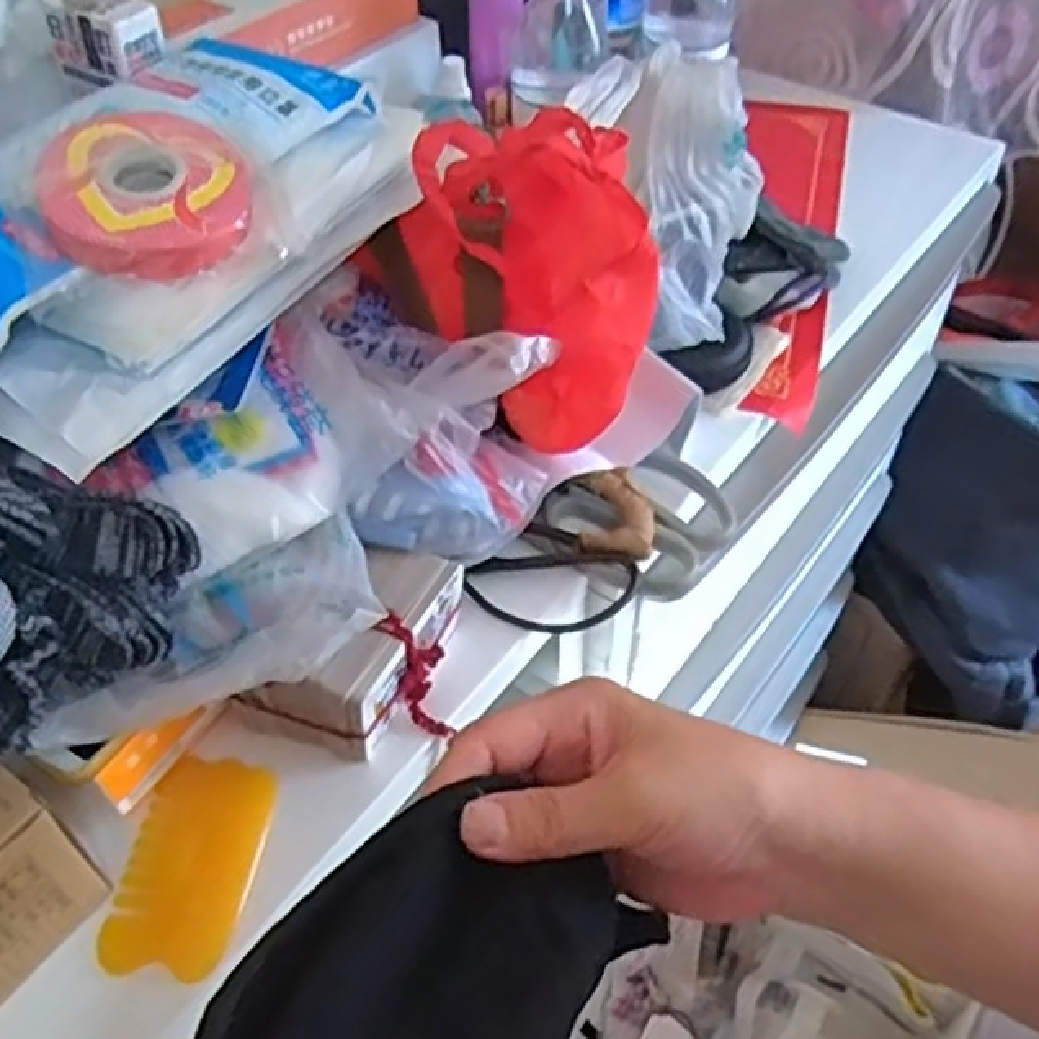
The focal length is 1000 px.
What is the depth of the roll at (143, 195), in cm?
39.9
